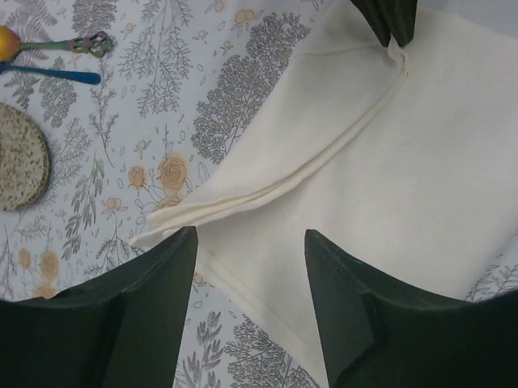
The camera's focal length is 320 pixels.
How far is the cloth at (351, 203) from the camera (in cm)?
21.3
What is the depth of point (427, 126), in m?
0.20
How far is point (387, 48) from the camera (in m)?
0.21
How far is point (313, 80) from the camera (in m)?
0.23
